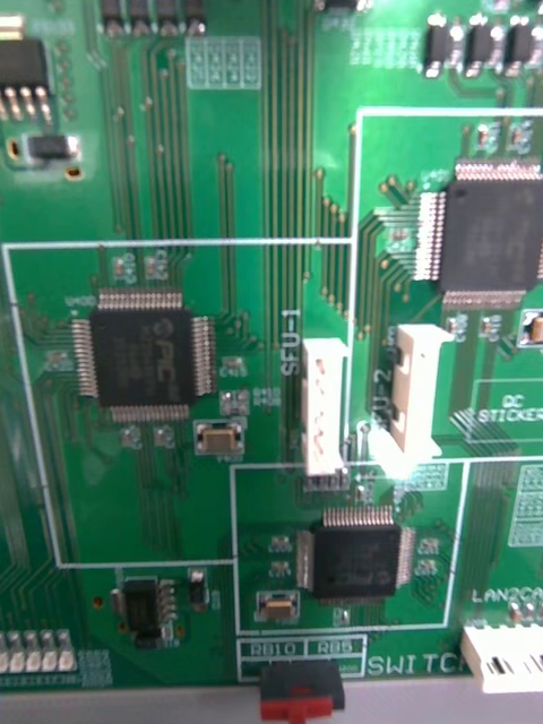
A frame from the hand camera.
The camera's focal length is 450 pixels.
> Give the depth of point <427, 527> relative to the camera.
Close to 5.2 centimetres.
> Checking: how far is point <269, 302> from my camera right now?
The camera is 4.4 centimetres from point <269, 302>.
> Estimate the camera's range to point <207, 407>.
Point <207, 407> sits about 4.7 centimetres away.
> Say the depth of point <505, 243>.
Somewhere near 4.2 centimetres.
